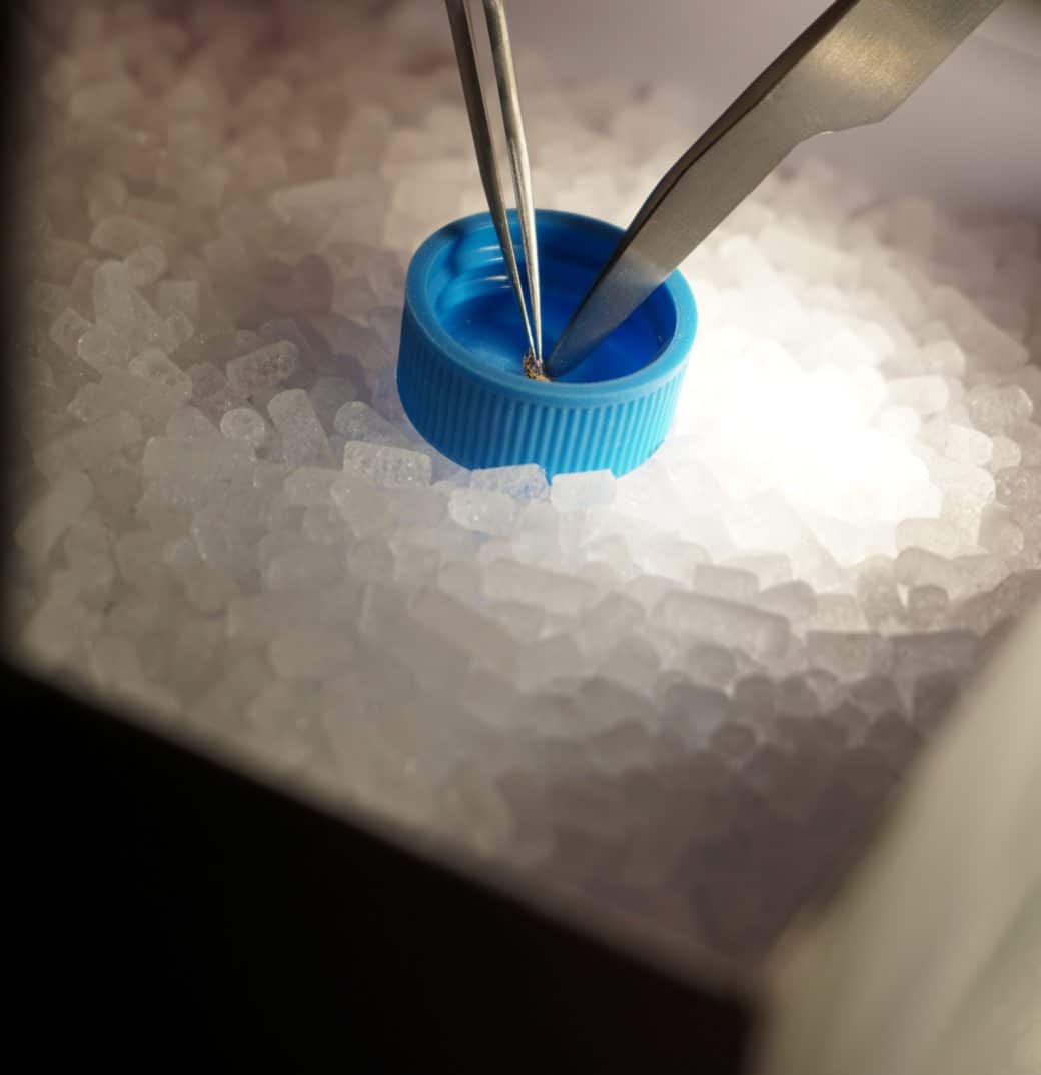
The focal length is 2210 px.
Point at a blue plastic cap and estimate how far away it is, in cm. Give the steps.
Pixel: (490, 354)
Opposite edges: (404, 311), (676, 400)
Size in pixels = √((676 - 404)² + (400 - 311)²) = 286 px
Physical size ≈ 3.3 cm
Distance from the camera = focal length × physical size / size in pixels = 2210 × 3.3 / 286 = 25.5 cm
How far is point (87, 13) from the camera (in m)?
0.315
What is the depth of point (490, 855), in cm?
21.0
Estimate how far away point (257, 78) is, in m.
0.313
